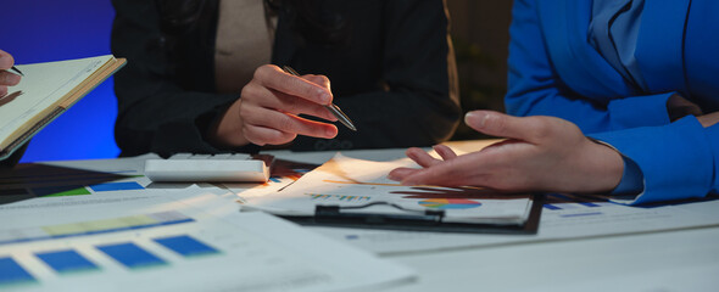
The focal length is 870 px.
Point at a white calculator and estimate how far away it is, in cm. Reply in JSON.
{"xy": [210, 168], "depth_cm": 88.7}
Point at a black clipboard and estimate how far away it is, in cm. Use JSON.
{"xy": [413, 220], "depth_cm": 70.1}
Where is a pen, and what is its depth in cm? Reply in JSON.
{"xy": [329, 106], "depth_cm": 94.1}
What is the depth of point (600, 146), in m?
0.840
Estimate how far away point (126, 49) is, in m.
1.366
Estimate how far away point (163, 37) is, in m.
1.368
